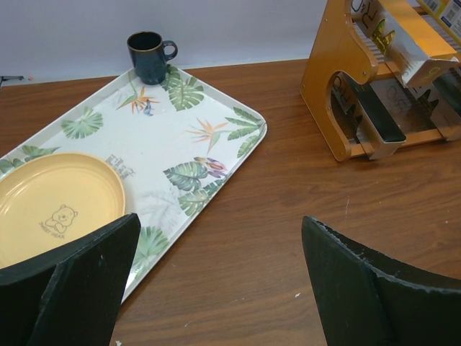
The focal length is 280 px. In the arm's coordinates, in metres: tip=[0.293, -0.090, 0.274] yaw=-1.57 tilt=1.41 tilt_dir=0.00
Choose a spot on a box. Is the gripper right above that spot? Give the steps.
Box: at (418, 55)
Going straight down, the gripper lands at: (220, 300)
Offset right in the picture ≈ 0.232 m
Offset up in the picture ≈ 0.241 m
Picture right, in the arm's axes = (cos(yaw), sin(yaw)) = (cos(-1.57), sin(-1.57)) = (0.001, -1.000)
Picture up, in the arm's axes = (-sin(yaw), cos(yaw)) = (1.000, 0.001)
Move = offset right * picture right + offset up * picture up = 0.232 * (0.001, -1.000) + 0.241 * (1.000, 0.001) = (0.241, -0.232) m
Target = tip + move = (0.293, -0.090) + (0.241, -0.232) = (0.534, -0.322) m
Length of the move = sqrt(0.241^2 + (-0.232)^2) = 0.335 m
Lined up (within 0.02 m)? 0.335 >= 0.02, so no
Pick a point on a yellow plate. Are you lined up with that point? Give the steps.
Yellow plate: at (58, 197)
Going straight down, the gripper lands at: (220, 300)
Offset right in the picture ≈ -0.245 m
Offset up in the picture ≈ 0.136 m
Picture right, in the arm's axes = (cos(yaw), sin(yaw)) = (cos(-1.57), sin(-1.57)) = (0.001, -1.000)
Picture up, in the arm's axes = (-sin(yaw), cos(yaw)) = (1.000, 0.001)
Move = offset right * picture right + offset up * picture up = -0.245 * (0.001, -1.000) + 0.136 * (1.000, 0.001) = (0.136, 0.245) m
Target = tip + move = (0.293, -0.090) + (0.136, 0.245) = (0.429, 0.155) m
Length of the move = sqrt(0.136^2 + 0.245^2) = 0.280 m
Lined up (within 0.02 m)? 0.280 >= 0.02, so no
